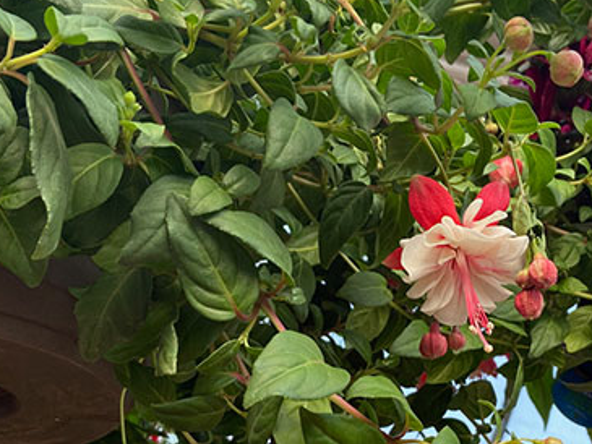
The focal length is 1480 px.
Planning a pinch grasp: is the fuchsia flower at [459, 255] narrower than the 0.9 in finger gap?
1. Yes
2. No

2

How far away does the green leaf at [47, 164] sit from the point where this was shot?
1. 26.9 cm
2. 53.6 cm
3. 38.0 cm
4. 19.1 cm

2

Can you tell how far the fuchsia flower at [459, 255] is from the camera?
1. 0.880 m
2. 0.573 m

2

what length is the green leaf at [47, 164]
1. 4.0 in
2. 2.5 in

2

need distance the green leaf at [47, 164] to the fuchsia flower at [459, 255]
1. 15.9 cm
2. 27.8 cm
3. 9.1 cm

1

